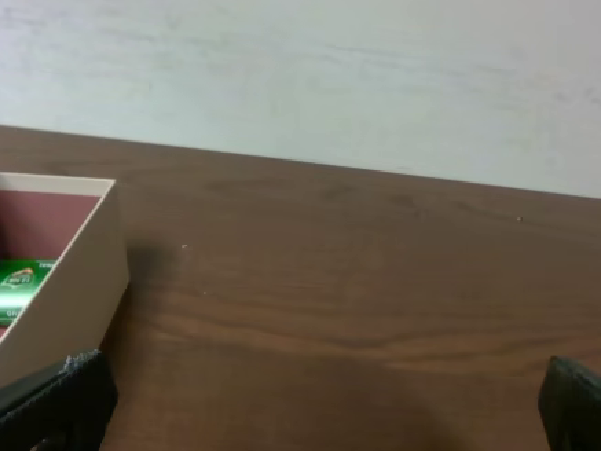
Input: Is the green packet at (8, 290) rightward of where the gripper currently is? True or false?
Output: False
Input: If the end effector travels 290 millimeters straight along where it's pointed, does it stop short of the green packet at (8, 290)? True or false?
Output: False
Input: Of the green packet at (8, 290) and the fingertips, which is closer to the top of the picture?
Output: The green packet at (8, 290)
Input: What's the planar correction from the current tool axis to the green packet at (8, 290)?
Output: Left by 214 millimeters and down by 95 millimeters
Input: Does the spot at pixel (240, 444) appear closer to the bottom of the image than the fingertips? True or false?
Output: True
